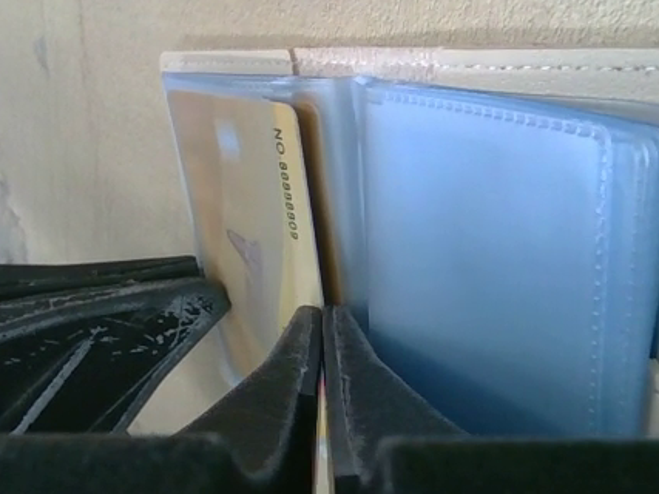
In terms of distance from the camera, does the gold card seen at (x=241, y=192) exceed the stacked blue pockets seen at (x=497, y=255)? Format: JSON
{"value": true}
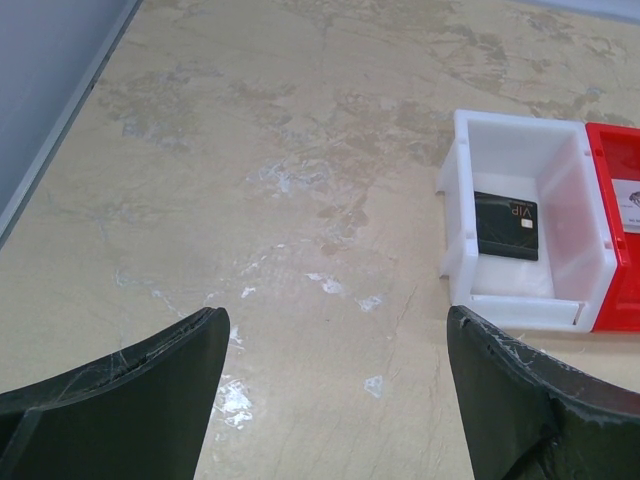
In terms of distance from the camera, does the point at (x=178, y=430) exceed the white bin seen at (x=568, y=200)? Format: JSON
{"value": false}
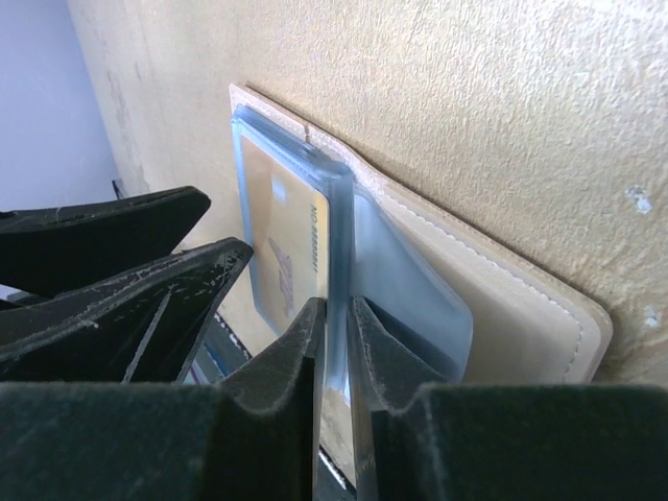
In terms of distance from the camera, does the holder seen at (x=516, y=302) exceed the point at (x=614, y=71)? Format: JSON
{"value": true}
